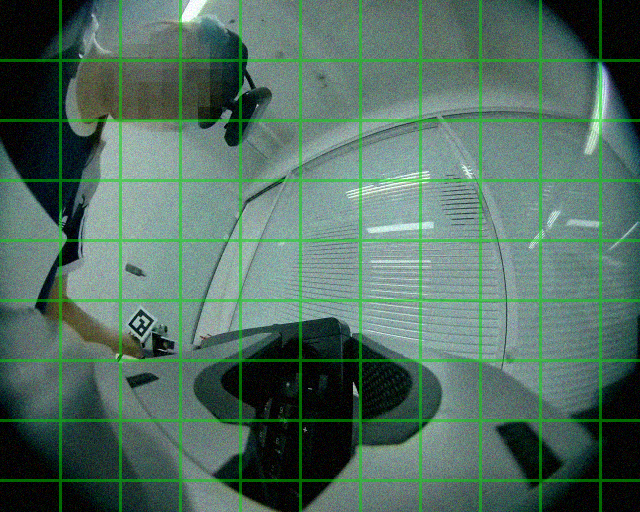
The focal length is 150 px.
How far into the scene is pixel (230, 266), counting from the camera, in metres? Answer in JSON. {"estimate_m": 1.46}
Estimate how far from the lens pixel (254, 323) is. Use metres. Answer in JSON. {"estimate_m": 0.75}
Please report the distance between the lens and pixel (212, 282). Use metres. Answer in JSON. {"estimate_m": 1.55}
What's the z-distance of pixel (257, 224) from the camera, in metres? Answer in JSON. {"estimate_m": 1.48}
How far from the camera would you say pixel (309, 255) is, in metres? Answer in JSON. {"estimate_m": 0.75}
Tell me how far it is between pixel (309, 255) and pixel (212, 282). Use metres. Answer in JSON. {"estimate_m": 1.46}
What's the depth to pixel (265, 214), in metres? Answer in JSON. {"estimate_m": 1.45}
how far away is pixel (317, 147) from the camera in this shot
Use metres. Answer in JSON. {"estimate_m": 1.26}
